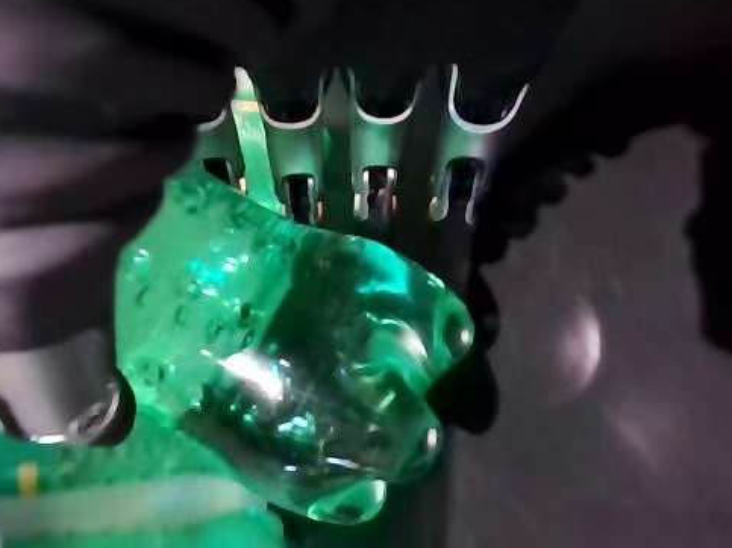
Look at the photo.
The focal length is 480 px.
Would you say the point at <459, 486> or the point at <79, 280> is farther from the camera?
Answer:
point at <459, 486>
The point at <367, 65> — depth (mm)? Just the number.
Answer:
85
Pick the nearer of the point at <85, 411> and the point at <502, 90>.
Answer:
point at <85, 411>
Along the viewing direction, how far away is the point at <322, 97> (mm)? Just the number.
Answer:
118
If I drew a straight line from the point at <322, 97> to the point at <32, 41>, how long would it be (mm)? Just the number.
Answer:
82
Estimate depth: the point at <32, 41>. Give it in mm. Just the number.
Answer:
41
